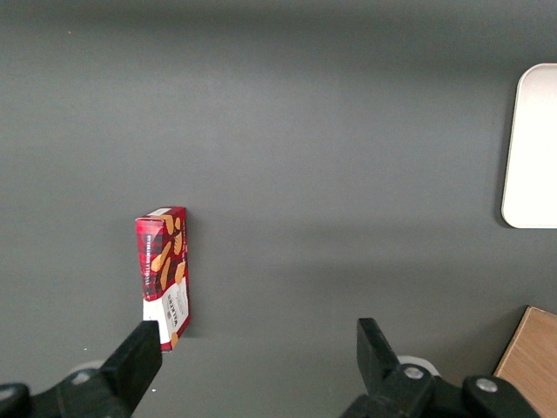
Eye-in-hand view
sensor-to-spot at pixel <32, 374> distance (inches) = 23.4
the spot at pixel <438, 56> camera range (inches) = 20.1
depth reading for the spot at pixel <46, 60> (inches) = 19.9
